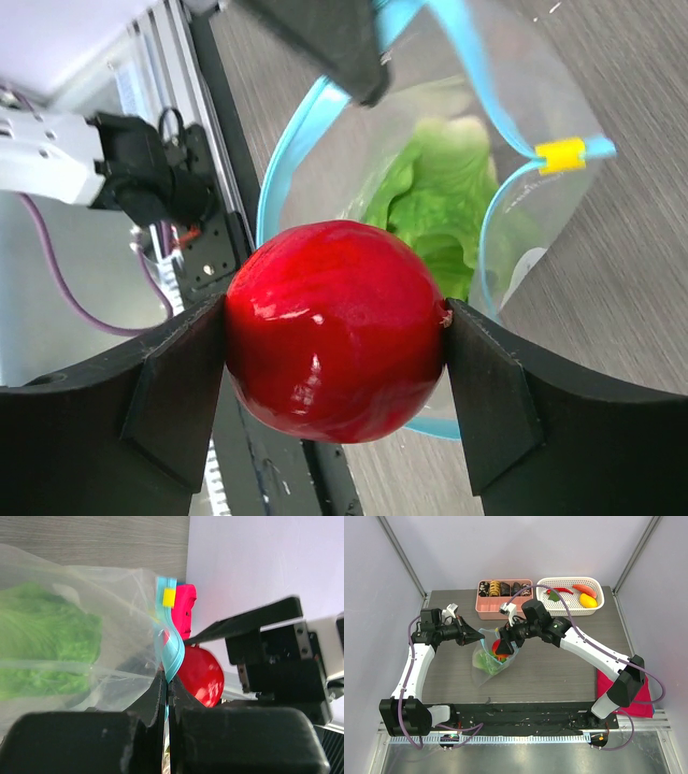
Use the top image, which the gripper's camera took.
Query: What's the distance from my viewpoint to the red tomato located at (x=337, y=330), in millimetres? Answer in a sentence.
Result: The red tomato located at (x=337, y=330) is at a depth of 112 mm.
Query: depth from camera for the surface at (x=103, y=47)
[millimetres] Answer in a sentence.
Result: The surface at (x=103, y=47) has a depth from the camera of 609 mm.
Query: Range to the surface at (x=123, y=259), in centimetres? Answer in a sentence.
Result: From where the picture was taken, the surface at (x=123, y=259) is about 54.7 cm away.
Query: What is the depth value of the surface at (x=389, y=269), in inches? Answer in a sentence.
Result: The surface at (x=389, y=269) sits 4.9 in from the camera.
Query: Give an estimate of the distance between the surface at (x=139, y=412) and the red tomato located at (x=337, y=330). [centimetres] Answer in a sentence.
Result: The straight-line distance between the surface at (x=139, y=412) and the red tomato located at (x=337, y=330) is 5.0 cm.
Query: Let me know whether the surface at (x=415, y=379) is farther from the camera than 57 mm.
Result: yep
